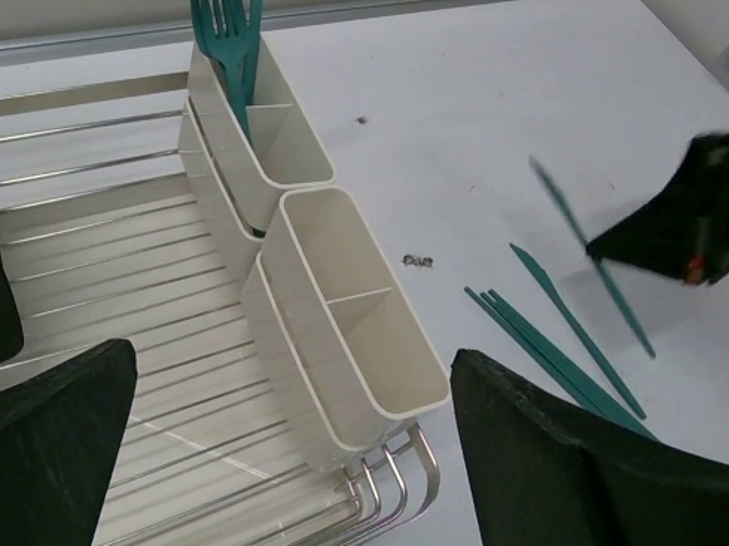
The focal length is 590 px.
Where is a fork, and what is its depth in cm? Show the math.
Location: (219, 23)
Edge pixels: (210, 56), (252, 45)
Size in the image = √((252 - 210)² + (56 - 45)²) = 43 px
Real size ≈ 2.2 cm
Depth = focal length × real size / size in the image = 590 × 2.2 / 43 = 30.2 cm
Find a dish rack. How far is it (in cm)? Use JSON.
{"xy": [219, 516], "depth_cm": 36.6}
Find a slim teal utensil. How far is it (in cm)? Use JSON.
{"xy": [524, 256], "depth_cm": 54.7}
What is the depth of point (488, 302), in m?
0.514
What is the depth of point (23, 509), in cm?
9.5
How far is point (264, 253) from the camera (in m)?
0.320
